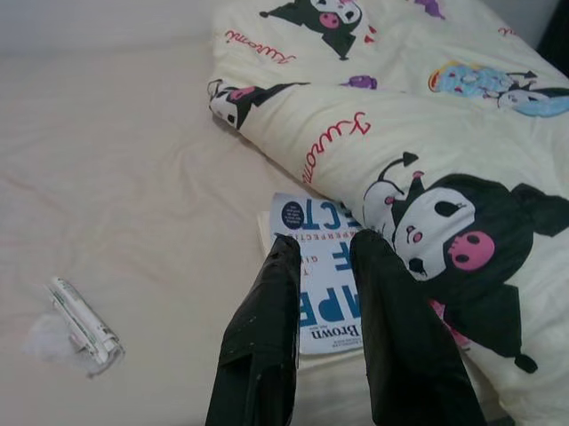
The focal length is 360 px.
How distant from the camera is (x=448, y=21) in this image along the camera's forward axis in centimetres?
81.0

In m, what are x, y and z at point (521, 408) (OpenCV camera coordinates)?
(0.218, 0.183, 0.335)

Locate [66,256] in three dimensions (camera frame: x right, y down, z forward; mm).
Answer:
(-300, 61, 493)

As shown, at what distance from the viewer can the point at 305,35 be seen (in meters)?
0.766

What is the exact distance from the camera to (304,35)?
2.511ft

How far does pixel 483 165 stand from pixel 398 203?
93 mm

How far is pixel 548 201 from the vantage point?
0.342 metres

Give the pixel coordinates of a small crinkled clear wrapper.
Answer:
(81,324)

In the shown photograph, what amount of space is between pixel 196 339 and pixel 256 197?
8.77 inches

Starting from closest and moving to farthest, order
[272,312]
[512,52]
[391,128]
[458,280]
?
[272,312] → [458,280] → [391,128] → [512,52]

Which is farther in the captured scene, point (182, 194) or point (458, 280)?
point (182, 194)

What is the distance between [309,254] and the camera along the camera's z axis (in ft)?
1.416

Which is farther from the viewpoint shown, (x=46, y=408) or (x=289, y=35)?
(x=289, y=35)

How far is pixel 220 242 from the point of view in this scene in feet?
1.619

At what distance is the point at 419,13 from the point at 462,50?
6.42 inches

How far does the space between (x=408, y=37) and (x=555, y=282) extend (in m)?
0.637

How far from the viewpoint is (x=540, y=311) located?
1.011 ft

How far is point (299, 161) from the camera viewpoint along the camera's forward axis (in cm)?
52.3
